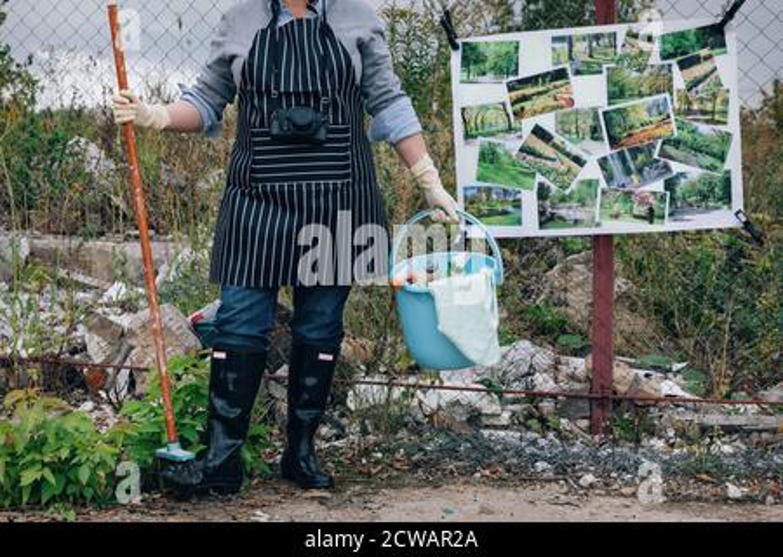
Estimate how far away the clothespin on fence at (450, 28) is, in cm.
503.5
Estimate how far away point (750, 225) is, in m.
4.93
